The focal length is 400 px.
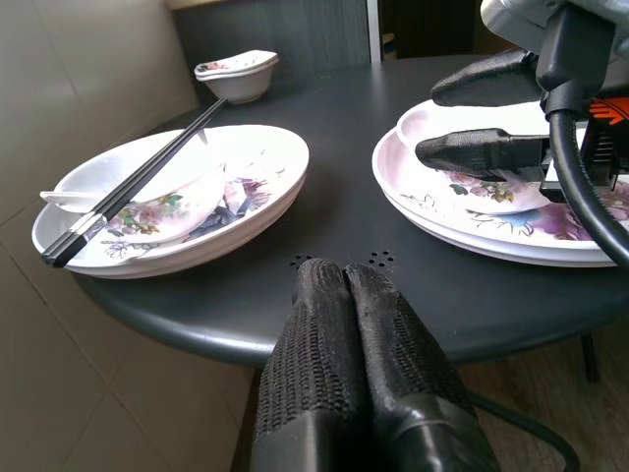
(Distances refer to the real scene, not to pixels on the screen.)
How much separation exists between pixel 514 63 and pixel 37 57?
484mm

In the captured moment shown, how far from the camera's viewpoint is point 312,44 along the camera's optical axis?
77.5cm

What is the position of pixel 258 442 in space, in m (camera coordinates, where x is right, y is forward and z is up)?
(-0.009, 0.060, -0.032)

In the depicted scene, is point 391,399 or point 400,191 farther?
point 400,191

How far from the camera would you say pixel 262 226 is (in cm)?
26.6

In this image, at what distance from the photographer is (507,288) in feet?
0.680

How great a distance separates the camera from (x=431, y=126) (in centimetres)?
30.1

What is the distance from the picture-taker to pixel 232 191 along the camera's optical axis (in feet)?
1.118

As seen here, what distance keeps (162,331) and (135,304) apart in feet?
0.105

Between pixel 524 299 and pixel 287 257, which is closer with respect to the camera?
pixel 524 299

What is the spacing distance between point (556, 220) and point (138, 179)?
0.852 feet

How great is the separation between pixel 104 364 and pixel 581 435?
2.809 ft

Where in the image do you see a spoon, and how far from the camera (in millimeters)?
(64, 198), 255 millimeters

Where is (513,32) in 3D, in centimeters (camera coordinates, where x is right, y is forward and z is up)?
(7.6, 15.2, 7.9)

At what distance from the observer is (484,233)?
7.64 inches

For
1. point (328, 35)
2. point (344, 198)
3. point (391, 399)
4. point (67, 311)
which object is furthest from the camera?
point (328, 35)

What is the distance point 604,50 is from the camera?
12.7 centimetres

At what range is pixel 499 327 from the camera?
191 mm
